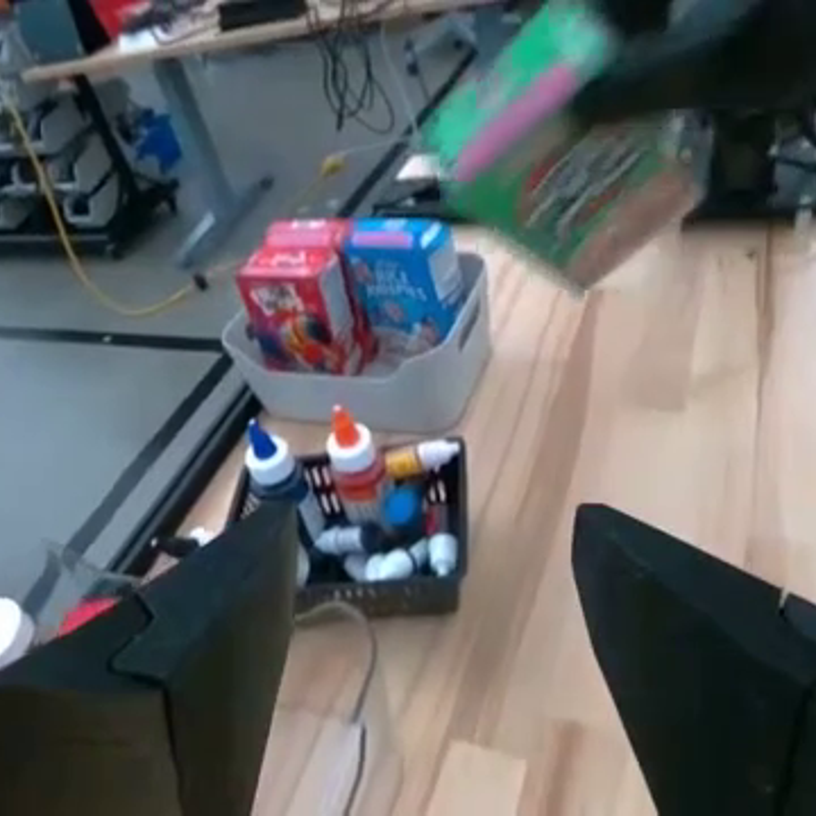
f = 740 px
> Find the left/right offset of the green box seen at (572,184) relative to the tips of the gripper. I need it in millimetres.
69 millimetres to the right, approximately.
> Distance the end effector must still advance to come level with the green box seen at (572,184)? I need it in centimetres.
21.0 centimetres more.
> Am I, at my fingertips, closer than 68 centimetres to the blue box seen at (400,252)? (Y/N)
Y
